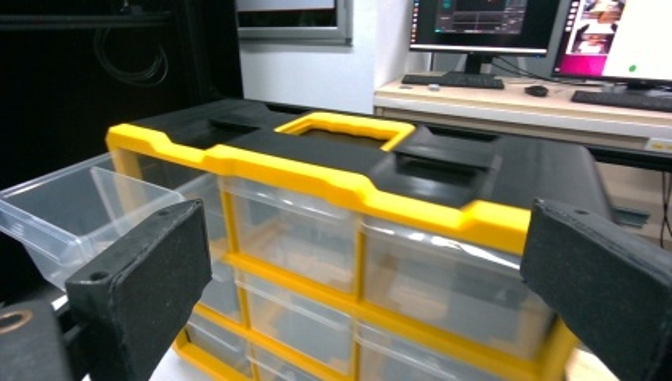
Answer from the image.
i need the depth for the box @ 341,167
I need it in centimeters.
23.0
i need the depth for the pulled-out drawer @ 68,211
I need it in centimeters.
28.7
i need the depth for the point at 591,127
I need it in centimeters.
109.3
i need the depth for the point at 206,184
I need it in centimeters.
26.7
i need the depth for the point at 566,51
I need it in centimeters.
133.2
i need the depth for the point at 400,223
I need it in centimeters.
20.3
